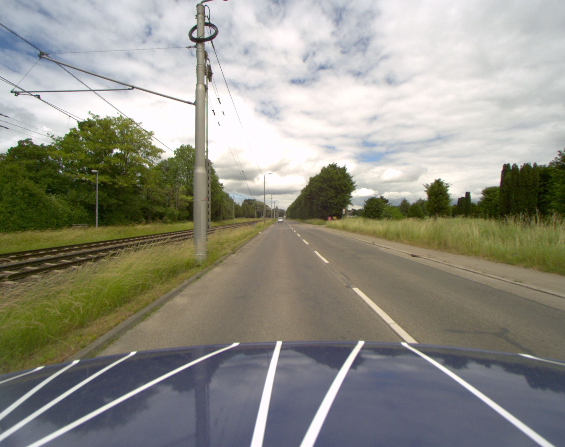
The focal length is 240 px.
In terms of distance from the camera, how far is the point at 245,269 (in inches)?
321

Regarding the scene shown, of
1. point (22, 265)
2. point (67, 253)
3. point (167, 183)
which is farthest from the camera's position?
point (167, 183)

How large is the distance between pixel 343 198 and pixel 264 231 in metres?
27.0

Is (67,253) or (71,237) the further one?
(71,237)

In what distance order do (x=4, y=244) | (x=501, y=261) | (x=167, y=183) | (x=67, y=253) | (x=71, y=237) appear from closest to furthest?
(x=501, y=261), (x=67, y=253), (x=4, y=244), (x=71, y=237), (x=167, y=183)

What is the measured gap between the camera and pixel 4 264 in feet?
29.9

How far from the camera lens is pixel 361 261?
9271 mm

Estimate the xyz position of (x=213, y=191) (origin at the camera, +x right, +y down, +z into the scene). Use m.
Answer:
(-18.59, -8.76, 65.40)

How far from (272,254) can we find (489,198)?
29495 mm

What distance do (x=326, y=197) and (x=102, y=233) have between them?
39.5m

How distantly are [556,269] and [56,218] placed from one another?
33705 millimetres

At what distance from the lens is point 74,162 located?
91.6 feet

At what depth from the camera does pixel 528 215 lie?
14.4 metres

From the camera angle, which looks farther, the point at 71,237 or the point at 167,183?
the point at 167,183

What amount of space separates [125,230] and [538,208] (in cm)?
3500

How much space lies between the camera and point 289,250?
12.3 m

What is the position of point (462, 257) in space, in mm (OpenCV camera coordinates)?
(6778, 1279, 9236)

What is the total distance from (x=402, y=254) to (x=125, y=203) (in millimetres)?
36000

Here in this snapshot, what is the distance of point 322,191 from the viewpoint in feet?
173

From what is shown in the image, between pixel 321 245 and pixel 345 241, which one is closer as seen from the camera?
pixel 321 245

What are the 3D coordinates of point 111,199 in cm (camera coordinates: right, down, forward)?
(-2138, -297, 3016)

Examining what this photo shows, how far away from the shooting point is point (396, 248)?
12572mm

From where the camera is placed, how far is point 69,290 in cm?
399
